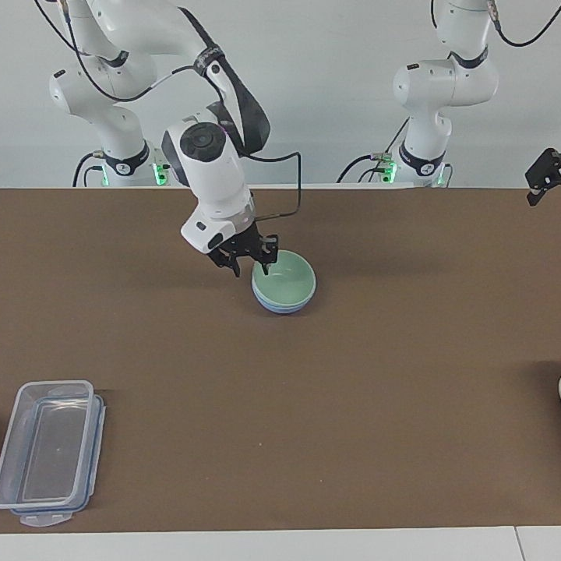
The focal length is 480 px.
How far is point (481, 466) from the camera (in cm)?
85.0
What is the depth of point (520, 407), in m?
0.916
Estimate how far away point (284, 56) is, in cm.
161.2
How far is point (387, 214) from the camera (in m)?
1.207
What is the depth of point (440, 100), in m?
1.139
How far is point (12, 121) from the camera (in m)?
1.764
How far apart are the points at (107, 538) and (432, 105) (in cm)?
112.1
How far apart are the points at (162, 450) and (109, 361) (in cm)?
21.8
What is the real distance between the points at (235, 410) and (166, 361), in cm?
17.6
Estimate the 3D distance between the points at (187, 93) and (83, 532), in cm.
141.7
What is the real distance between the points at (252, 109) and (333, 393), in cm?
53.9
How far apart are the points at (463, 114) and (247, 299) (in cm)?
129.9
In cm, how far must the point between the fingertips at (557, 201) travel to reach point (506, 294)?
34.9
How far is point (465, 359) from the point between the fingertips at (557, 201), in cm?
35.9
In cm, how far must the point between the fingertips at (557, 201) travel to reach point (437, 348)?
36.8
